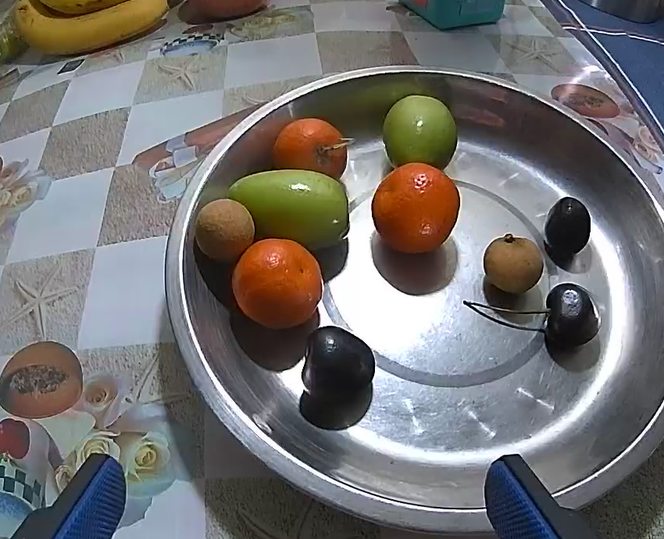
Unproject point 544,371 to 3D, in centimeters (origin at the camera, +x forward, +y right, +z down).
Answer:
(18.9, 9.2, 4.2)

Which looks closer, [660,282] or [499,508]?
[499,508]

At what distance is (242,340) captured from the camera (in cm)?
19.8

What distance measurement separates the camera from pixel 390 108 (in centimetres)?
26.3

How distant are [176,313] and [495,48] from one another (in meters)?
0.306

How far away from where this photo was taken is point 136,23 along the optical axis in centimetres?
35.6

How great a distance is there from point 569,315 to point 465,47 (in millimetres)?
237

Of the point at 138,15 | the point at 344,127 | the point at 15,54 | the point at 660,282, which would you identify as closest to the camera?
the point at 660,282

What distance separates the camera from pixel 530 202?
9.47 inches

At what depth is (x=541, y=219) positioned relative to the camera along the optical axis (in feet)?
0.770

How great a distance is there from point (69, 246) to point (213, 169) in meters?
0.100

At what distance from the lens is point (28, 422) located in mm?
185

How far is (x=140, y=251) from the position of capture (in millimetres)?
236

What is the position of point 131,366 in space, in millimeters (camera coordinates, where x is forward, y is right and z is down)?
(200, -91, 43)

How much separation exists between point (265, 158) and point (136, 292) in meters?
0.094

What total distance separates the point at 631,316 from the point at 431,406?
0.107 metres

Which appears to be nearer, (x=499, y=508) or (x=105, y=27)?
(x=499, y=508)

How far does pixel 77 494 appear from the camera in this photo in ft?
0.264

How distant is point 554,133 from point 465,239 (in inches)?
3.40

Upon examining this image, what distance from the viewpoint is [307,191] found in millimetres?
206

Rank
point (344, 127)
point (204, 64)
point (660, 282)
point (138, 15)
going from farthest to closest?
1. point (138, 15)
2. point (204, 64)
3. point (344, 127)
4. point (660, 282)

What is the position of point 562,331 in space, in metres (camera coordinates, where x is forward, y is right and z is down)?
(0.187, 0.099, 0.024)

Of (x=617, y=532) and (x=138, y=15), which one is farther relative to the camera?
(x=138, y=15)
